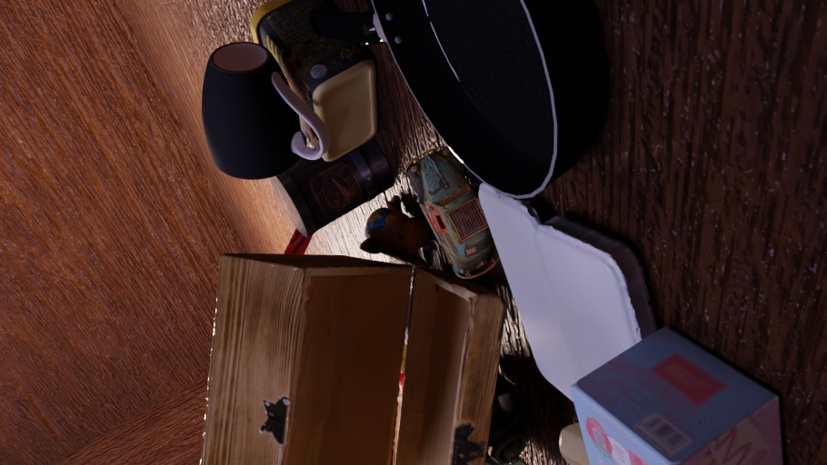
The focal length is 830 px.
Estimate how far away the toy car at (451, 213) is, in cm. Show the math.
Opposite edges: (426, 153), (485, 272)
True span: about 10.8 cm
Span in the image = sqrt((485 - 426)^2 + (272 - 153)^2) = 133 px
Distance from the camera = focal length * true span / span in the image = 830 * 10.8 / 133 = 67.4 cm
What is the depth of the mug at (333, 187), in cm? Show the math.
Opposite edges: (287, 211), (384, 153)
True span: about 11.9 cm
Span in the image = sqrt((384 - 287)^2 + (211 - 153)^2) = 113 px
Distance from the camera = focal length * true span / span in the image = 830 * 11.9 / 113 = 87.4 cm
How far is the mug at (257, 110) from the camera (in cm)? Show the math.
Opposite edges: (253, 42), (253, 180)
True span: about 12.2 cm
Span in the image = 180 - 42 = 138 px
Distance from the camera = focal length * true span / span in the image = 830 * 12.2 / 138 = 73.4 cm
